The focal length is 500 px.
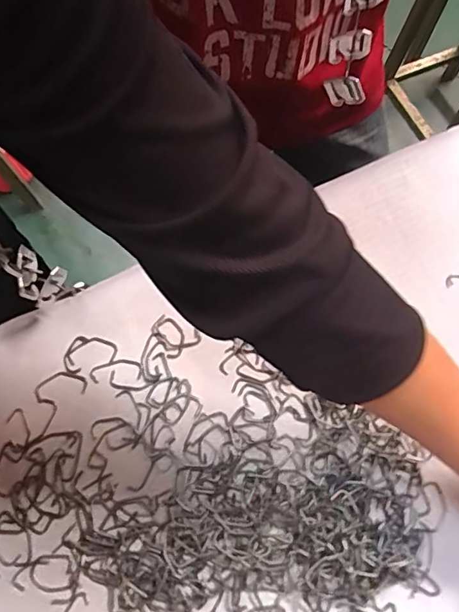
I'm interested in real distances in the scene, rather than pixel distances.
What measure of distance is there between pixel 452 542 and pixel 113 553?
10.00 inches

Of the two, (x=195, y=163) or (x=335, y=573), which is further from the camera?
(x=335, y=573)

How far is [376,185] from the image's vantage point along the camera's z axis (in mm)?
478

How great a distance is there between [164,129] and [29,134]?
0.050 m

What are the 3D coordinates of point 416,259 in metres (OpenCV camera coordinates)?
(0.177, -0.045, 0.457)

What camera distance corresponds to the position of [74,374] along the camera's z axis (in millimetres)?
437

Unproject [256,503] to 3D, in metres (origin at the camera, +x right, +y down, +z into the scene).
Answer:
(0.023, 0.147, 0.406)

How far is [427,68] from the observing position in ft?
4.274

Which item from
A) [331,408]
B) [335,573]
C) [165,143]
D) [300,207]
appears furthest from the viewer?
[331,408]

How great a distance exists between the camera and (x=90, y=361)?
44.0 cm

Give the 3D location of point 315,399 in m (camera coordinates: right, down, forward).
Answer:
(0.073, 0.074, 0.421)

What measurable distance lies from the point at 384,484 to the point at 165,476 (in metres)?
0.171

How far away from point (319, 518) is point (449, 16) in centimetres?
114.6

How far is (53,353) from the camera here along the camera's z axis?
44.1 centimetres

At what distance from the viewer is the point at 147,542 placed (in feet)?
1.327

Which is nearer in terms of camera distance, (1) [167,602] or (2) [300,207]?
(2) [300,207]

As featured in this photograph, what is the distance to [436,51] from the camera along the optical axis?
1.219m

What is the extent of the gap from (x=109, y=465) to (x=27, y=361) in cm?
10.9

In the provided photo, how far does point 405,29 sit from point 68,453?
1255 millimetres

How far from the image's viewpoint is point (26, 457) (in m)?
0.423

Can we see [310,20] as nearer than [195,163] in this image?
No

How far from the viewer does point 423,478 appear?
0.407m

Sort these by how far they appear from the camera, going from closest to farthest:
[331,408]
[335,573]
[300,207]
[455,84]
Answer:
1. [300,207]
2. [335,573]
3. [331,408]
4. [455,84]
